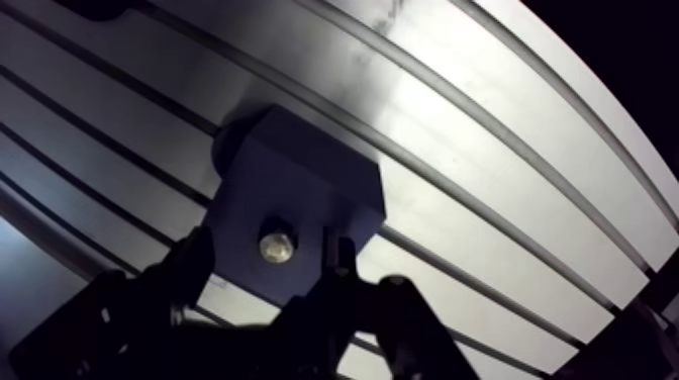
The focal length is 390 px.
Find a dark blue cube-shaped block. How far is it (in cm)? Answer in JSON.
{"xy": [300, 180], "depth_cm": 17.1}
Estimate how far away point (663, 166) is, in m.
0.224
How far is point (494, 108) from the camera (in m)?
0.220
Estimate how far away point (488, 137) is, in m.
0.229
